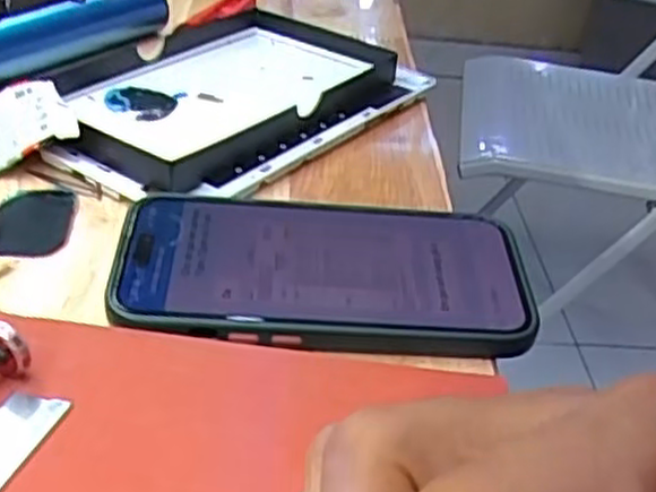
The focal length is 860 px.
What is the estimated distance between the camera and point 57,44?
1.420 ft

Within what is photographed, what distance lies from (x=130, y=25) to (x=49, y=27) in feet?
0.178

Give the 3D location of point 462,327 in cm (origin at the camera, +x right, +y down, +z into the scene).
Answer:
(4.6, 2.8, 29.3)

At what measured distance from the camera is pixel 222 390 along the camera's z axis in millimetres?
265

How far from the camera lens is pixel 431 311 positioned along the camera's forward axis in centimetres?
29.9

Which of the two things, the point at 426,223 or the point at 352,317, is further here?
the point at 426,223

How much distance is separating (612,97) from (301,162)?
96.1 centimetres

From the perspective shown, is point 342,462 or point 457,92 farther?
point 457,92

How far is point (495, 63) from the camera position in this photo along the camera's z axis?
1.204m

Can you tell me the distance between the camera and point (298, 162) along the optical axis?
0.397m

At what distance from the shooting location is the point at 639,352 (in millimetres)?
1458

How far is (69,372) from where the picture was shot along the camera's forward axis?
10.37 inches

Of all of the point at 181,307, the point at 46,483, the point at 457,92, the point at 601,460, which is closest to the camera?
the point at 601,460

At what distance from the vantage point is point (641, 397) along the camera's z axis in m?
0.156

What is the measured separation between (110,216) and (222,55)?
15.8 centimetres

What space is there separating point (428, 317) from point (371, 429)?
0.468ft

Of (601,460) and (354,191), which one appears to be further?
(354,191)

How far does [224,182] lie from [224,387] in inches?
5.09

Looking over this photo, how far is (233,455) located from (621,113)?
113.4 cm

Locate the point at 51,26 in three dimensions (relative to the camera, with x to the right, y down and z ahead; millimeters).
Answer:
(-136, -108, 429)

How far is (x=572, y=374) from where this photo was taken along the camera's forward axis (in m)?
1.383

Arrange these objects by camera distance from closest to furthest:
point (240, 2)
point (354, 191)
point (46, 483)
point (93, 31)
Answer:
point (46, 483) → point (354, 191) → point (93, 31) → point (240, 2)

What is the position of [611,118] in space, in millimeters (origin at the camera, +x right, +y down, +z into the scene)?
(409, -184, 1257)
